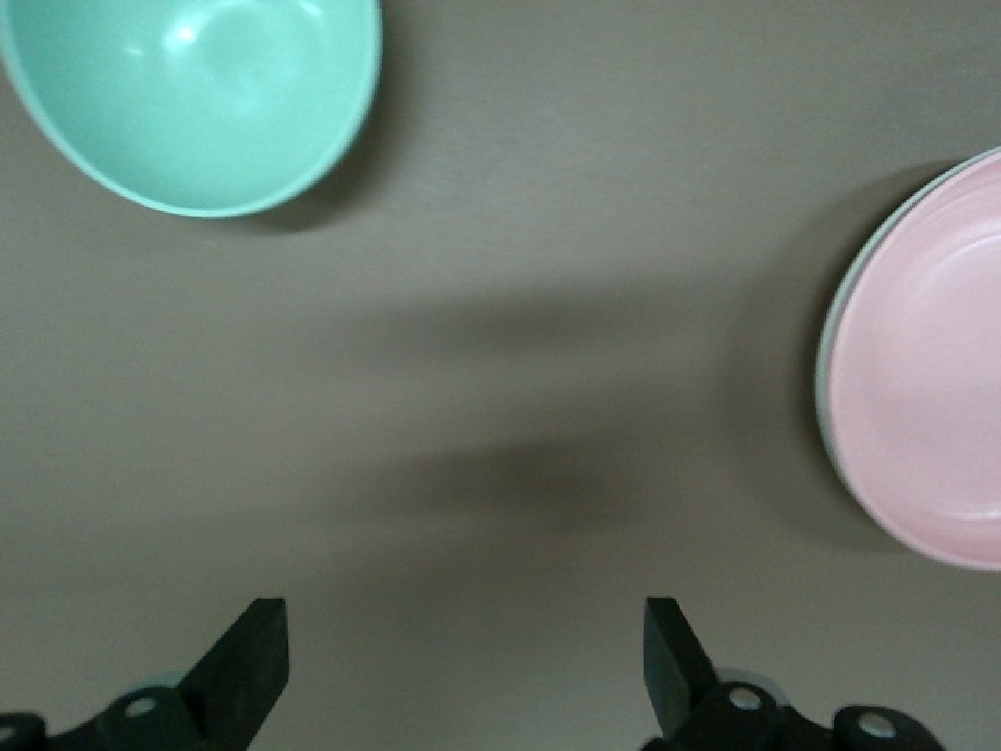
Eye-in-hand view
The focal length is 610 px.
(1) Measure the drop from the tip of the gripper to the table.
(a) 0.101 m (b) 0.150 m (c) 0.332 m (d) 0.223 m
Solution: b
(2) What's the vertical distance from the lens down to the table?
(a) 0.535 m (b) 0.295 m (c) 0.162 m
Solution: b
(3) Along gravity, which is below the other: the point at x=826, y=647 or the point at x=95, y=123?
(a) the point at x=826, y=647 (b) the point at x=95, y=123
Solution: a
